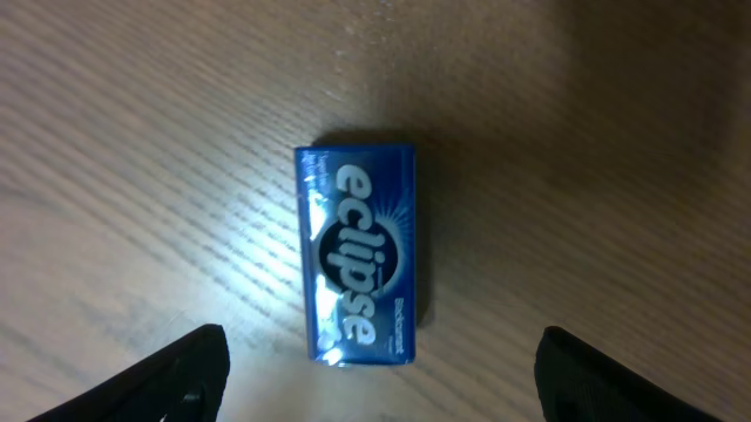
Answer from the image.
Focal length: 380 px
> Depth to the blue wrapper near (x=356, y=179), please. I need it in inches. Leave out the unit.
4.7
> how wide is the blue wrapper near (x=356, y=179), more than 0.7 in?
yes
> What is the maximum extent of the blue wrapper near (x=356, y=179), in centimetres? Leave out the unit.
7.3
